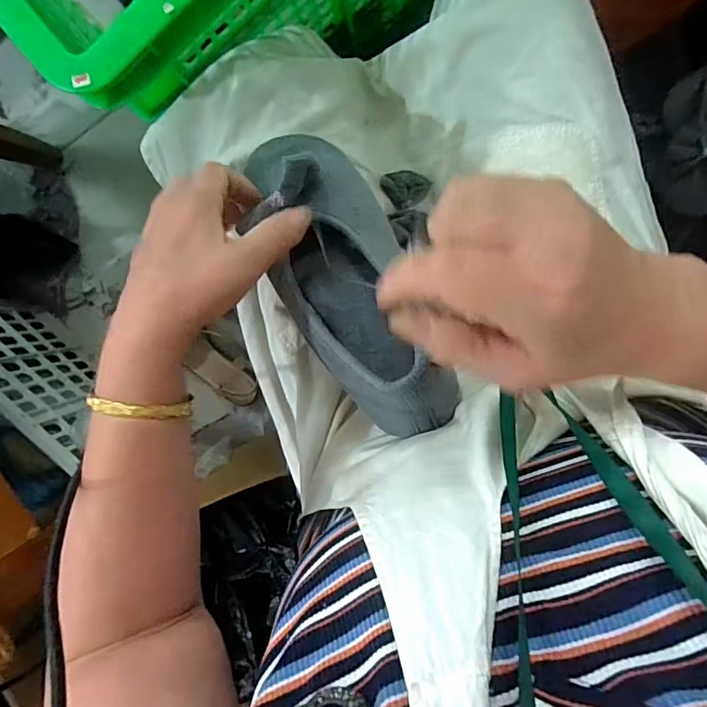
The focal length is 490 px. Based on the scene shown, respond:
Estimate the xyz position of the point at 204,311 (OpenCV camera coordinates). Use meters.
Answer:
(-0.087, -0.025, 0.286)

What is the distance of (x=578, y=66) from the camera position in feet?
1.212

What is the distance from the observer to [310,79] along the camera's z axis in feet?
1.321

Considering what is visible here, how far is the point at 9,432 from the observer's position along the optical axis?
686mm

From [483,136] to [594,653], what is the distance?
36.6cm

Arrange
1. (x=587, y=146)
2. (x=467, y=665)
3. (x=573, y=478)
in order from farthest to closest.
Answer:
(x=587, y=146), (x=573, y=478), (x=467, y=665)

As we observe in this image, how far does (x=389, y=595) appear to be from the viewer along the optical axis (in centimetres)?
20.1

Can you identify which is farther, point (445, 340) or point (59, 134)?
point (59, 134)

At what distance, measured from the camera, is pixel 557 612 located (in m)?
0.180

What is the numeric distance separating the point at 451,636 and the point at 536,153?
1.102 ft

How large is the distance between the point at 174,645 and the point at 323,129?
38.4 cm

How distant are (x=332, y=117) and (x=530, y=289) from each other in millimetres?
305

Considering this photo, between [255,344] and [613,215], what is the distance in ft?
1.004

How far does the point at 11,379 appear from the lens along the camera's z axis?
70.4cm

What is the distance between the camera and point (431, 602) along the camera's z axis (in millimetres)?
188

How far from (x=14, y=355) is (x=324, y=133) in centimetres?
62.9

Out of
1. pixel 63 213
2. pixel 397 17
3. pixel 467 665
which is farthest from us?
pixel 63 213

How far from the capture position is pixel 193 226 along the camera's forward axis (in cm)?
28.9

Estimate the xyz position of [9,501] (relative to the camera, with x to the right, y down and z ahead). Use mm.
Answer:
(-307, 132, 435)

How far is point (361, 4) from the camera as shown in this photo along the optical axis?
482 millimetres

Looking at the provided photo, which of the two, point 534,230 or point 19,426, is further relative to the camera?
point 19,426

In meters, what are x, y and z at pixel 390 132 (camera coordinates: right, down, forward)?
(0.036, -0.214, 0.474)

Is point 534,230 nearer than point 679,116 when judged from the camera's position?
Yes
